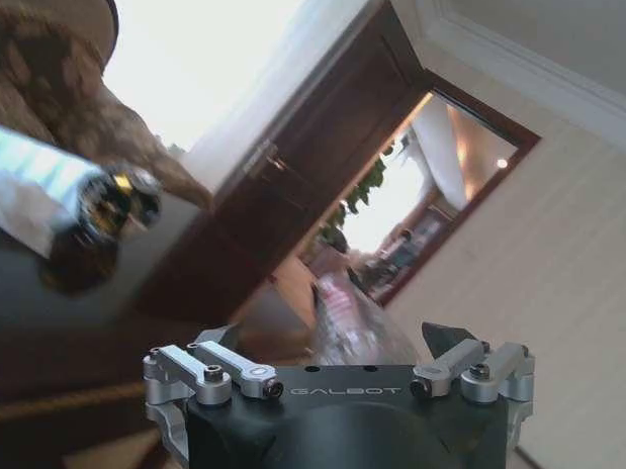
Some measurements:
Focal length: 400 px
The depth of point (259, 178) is 2.4 meters.
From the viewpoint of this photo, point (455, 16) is 2.6 meters away.
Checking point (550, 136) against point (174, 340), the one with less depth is point (174, 340).
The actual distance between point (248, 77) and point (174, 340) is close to 2.3 meters.
